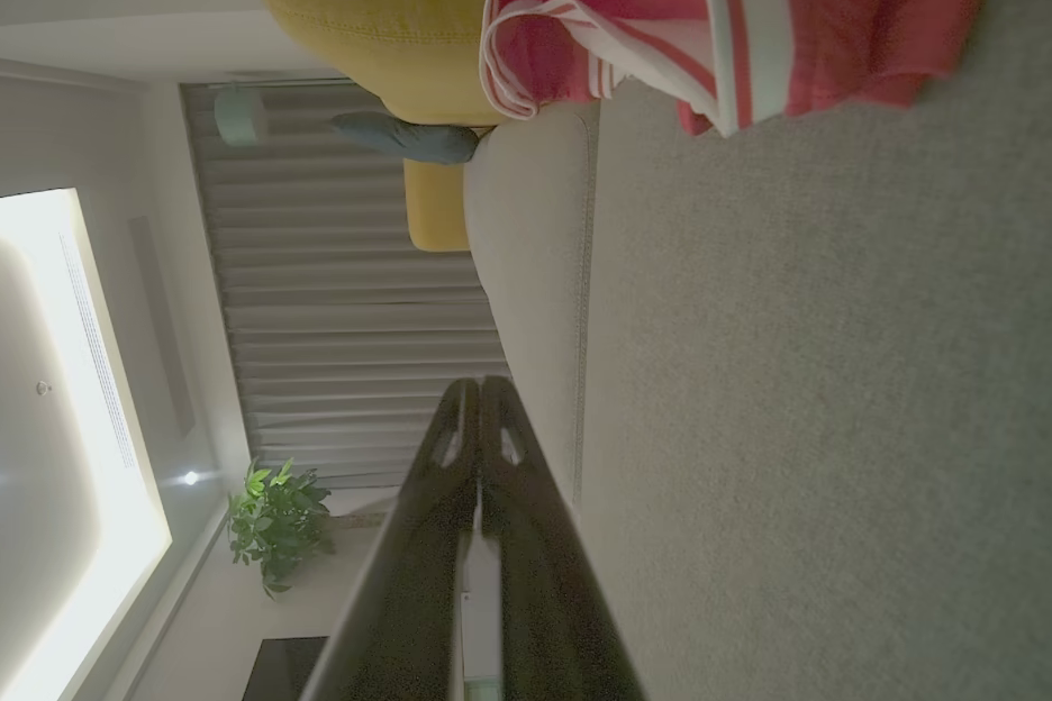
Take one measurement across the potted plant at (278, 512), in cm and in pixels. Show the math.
Physical size ≈ 79.3 cm
Endpoints: (276, 468), (282, 591)
Size in pixels = √((282 - 276)² + (591 - 468)²) = 123 px
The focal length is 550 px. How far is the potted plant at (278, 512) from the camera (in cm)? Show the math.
Distance from the camera = focal length · physical size / size in pixels = 550 · 79.3 / 123 = 354.6 cm
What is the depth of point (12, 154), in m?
2.446
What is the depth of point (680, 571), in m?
0.264
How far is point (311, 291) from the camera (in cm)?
392.8
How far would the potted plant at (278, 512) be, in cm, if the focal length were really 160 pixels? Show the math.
Distance from the camera = focal length · physical size / size in pixels = 160 · 79.3 / 123 = 103.2 cm
